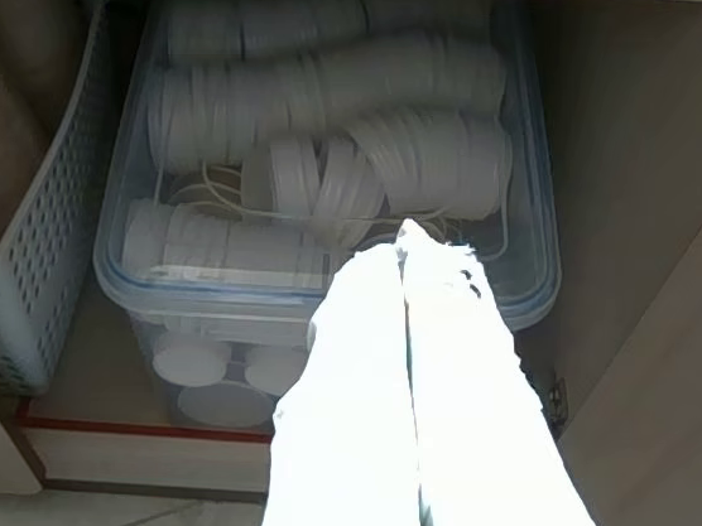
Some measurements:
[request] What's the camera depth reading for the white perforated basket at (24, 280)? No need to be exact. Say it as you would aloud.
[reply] Sixty centimetres.
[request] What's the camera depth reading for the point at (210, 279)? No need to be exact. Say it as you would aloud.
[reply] Fifty-two centimetres.
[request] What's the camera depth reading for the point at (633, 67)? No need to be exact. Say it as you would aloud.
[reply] Fifty centimetres.
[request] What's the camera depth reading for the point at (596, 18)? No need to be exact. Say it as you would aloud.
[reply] Fifty-six centimetres.
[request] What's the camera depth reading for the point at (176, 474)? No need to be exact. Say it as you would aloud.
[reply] Sixty-nine centimetres.
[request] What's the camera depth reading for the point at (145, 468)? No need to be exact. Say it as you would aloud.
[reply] Sixty-eight centimetres.
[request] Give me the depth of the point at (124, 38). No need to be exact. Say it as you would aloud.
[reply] Seventy-five centimetres.
